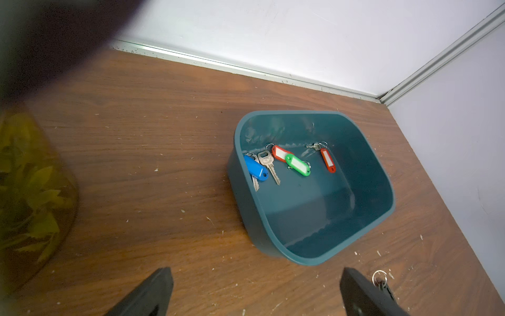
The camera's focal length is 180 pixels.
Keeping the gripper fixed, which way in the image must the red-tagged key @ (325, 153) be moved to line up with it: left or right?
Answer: left
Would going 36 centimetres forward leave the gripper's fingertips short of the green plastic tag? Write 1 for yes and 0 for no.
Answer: 0
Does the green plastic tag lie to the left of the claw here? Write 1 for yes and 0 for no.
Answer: 0
